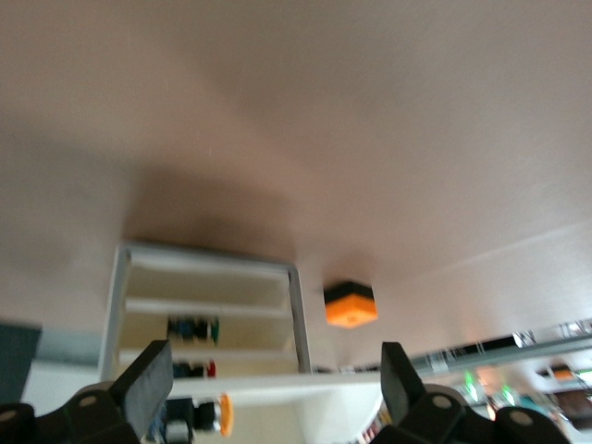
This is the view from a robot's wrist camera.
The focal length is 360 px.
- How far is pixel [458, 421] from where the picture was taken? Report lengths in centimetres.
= 9.7
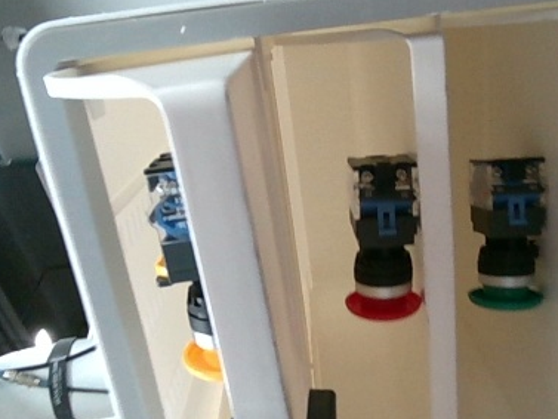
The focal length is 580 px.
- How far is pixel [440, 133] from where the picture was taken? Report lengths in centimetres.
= 20.9
